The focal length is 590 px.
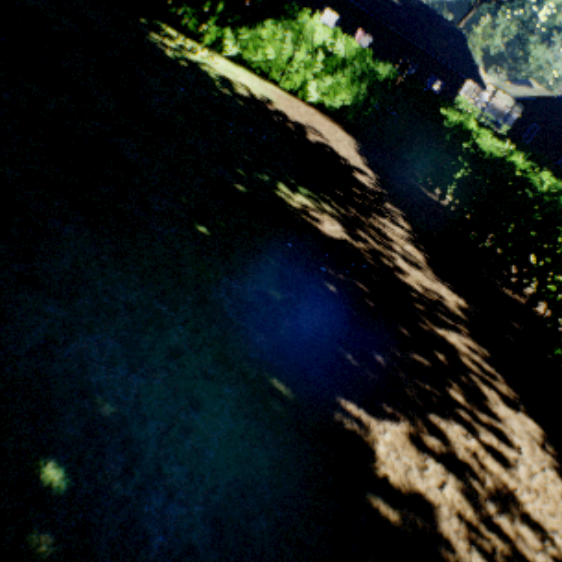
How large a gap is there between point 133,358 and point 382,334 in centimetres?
324

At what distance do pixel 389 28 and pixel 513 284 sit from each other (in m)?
22.2

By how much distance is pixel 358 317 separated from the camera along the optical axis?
6.91m

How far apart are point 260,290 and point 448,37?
3095cm

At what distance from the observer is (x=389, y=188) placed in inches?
534

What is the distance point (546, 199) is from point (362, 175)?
14.0 feet

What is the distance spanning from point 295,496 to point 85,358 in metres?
1.70

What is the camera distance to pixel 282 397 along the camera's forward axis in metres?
4.97

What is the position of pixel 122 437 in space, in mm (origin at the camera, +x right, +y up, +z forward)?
(-935, -935, 3878)

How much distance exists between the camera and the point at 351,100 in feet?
55.6

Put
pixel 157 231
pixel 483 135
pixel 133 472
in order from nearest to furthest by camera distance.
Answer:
pixel 133 472 → pixel 157 231 → pixel 483 135

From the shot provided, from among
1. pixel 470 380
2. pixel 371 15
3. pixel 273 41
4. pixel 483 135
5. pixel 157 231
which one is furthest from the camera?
pixel 371 15

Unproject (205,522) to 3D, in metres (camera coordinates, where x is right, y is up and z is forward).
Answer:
(-0.41, -1.38, 3.65)

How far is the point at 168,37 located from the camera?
14.4 m

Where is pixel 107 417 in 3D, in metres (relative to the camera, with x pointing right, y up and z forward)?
(-1.04, -0.83, 3.96)

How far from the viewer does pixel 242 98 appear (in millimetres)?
13376

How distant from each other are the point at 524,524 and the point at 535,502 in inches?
18.5

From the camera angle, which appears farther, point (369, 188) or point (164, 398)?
point (369, 188)

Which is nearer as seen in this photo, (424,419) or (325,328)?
(424,419)

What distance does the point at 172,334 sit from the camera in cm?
496

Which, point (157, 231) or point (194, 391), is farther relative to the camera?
point (157, 231)

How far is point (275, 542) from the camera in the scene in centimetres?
375

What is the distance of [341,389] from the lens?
548 cm
